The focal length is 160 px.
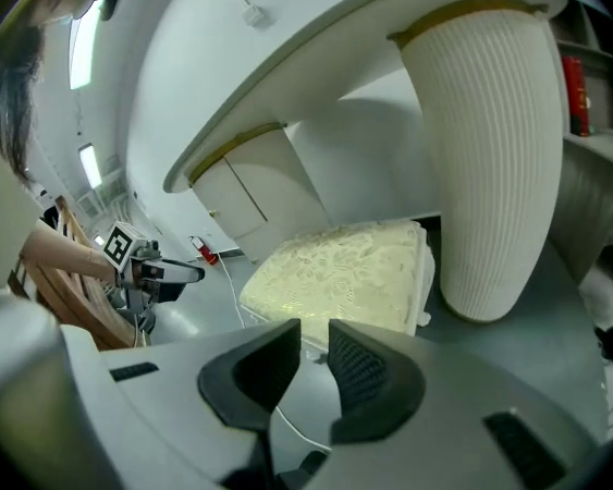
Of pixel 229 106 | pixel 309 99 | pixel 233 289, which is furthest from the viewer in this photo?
pixel 233 289

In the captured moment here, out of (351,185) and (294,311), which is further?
(351,185)

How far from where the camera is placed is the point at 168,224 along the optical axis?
208.1cm

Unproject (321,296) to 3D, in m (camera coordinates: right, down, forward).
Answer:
(0.021, 0.072, 0.223)

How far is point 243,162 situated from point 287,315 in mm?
398

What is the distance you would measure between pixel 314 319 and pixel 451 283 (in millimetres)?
395

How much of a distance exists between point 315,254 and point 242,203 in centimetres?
28.0

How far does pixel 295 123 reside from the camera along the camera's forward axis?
63.7 centimetres

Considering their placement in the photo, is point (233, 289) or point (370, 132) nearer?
point (370, 132)

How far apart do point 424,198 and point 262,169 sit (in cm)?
70.2

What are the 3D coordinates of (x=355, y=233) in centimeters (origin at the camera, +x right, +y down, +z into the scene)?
(9.4, -2.2, 30.7)

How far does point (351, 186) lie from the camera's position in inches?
29.95

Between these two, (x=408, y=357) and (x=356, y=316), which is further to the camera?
(x=356, y=316)

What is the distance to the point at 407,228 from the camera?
0.248 m

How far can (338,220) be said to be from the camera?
0.908 m

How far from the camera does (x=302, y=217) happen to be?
54.8cm

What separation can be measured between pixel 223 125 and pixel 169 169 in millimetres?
198

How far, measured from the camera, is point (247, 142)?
1.284 feet

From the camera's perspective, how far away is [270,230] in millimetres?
510

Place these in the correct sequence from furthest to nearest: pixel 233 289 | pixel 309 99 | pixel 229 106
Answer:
1. pixel 233 289
2. pixel 309 99
3. pixel 229 106

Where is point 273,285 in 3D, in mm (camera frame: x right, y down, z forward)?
(-62, 77, 303)

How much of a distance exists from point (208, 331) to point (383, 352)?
1.255m

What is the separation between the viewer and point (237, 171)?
40.7 cm
